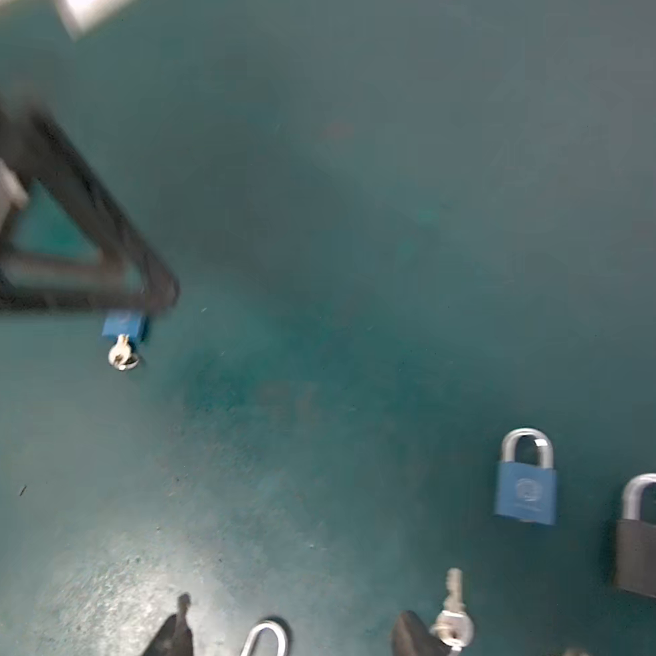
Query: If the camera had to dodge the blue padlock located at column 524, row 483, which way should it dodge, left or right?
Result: left
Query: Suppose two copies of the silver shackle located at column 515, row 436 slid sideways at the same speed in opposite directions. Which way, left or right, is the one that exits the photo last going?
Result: left
